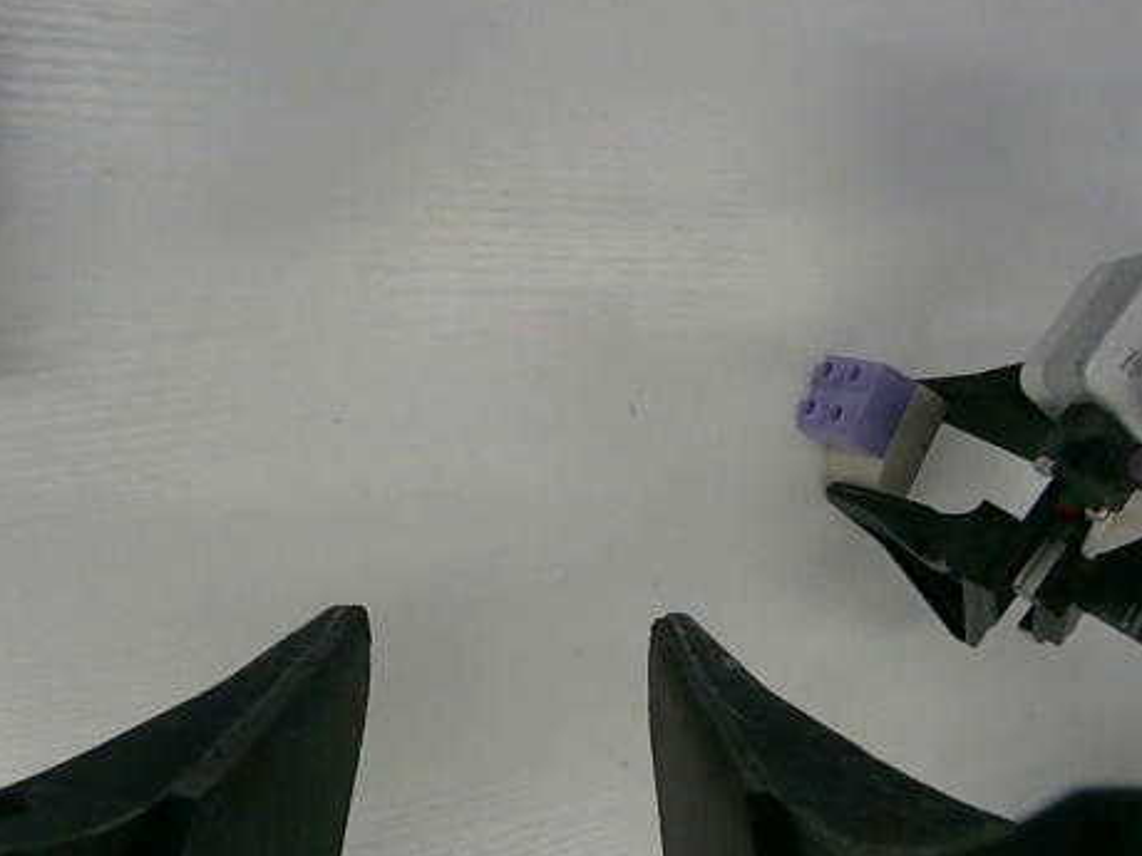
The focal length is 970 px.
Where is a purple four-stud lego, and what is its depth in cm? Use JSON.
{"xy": [855, 403], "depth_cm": 35.5}
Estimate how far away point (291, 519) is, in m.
0.31
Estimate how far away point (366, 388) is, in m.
0.31
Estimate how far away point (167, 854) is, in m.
0.07
